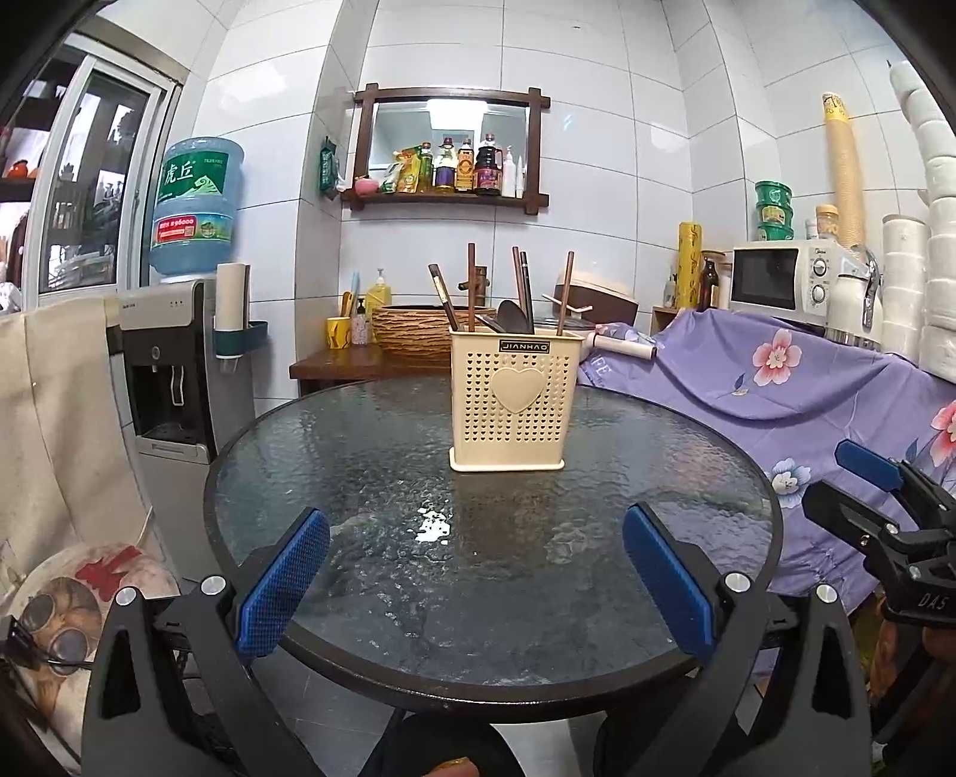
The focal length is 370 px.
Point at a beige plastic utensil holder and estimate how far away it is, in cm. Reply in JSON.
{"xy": [512, 384], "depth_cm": 37.8}
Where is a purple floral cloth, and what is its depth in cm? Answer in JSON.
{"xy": [788, 392], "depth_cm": 63.4}
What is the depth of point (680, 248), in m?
1.19
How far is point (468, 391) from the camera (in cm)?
37.8
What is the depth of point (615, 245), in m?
1.31
